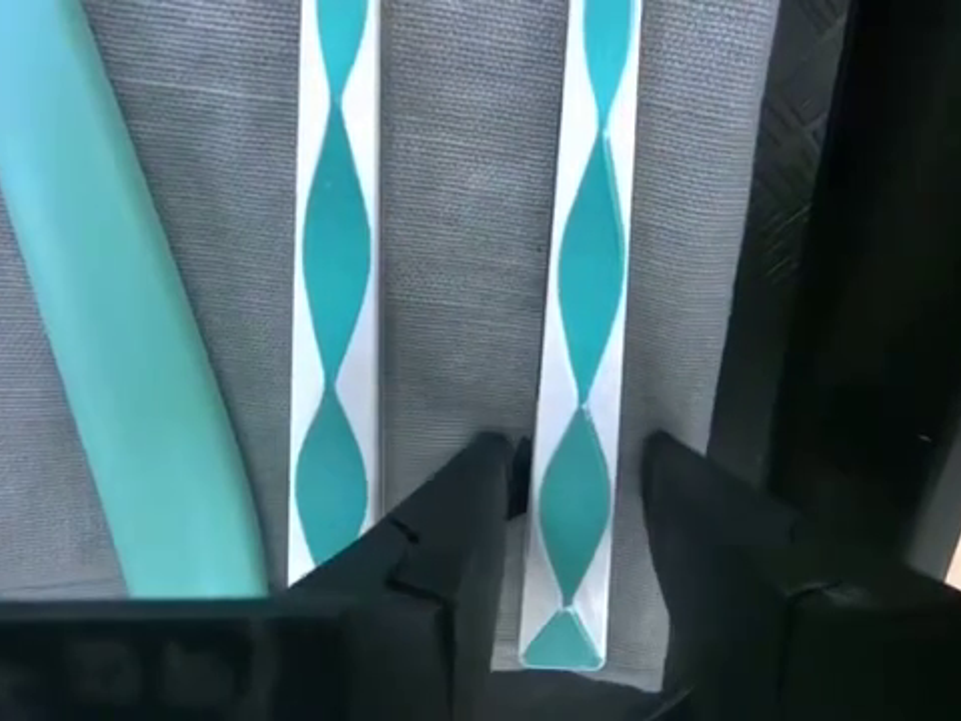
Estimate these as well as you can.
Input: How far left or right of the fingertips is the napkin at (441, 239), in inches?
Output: 0.9 inches left
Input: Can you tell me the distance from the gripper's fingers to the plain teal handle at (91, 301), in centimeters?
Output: 7.8 centimeters
